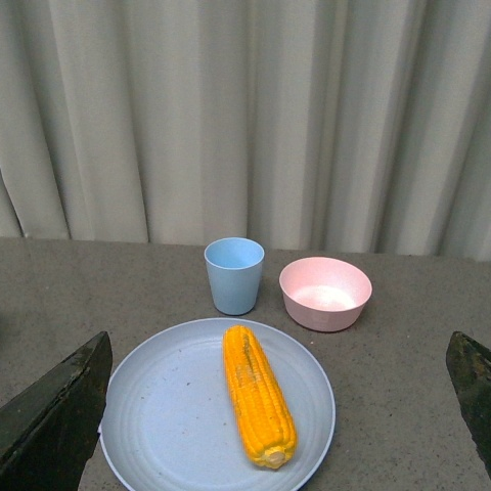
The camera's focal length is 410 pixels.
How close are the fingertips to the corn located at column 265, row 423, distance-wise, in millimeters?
276 millimeters

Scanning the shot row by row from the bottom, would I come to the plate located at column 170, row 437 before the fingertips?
yes

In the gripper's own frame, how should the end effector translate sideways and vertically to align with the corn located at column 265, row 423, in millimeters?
right 15 millimeters, down 232 millimeters

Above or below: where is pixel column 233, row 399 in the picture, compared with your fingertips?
below

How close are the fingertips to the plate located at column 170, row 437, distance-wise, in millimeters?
336 millimeters

